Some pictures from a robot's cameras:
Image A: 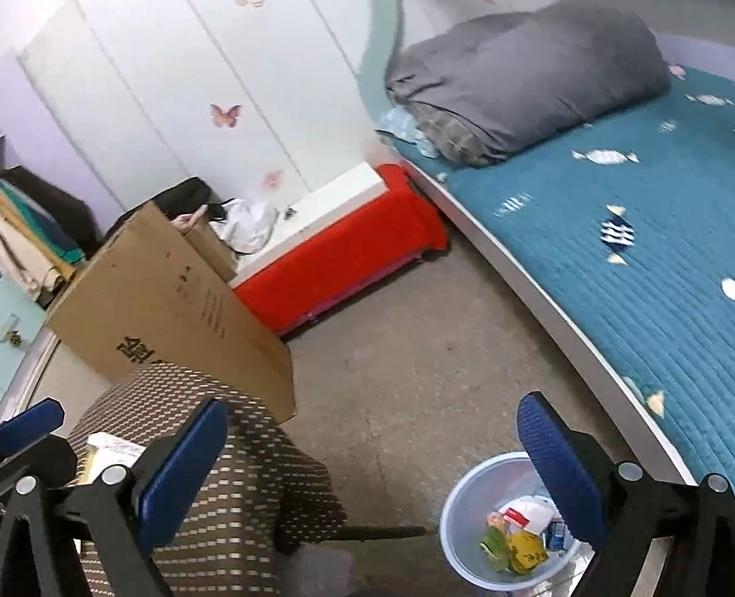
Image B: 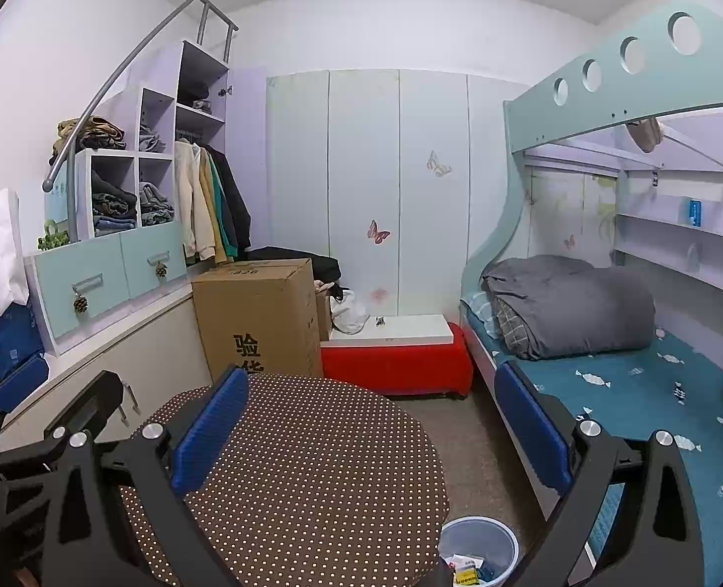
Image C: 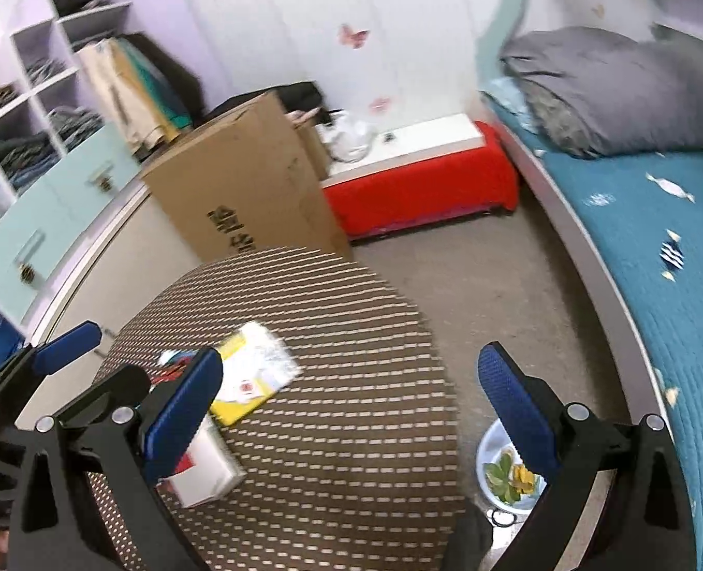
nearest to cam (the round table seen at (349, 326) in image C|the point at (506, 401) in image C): point at (506, 401) in image C
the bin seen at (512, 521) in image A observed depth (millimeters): 633
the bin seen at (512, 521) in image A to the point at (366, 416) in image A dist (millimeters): 566
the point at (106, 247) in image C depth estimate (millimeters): 740
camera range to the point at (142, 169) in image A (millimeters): 1263
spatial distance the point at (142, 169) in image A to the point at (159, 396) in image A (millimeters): 1331
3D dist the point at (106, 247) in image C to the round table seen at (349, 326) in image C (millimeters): 857
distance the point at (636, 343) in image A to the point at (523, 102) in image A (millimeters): 672
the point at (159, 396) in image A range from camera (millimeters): 363
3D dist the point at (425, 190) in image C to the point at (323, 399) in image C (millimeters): 1121
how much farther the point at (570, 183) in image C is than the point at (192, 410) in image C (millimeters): 613
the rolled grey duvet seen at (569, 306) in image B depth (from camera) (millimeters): 1098
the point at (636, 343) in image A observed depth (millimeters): 398
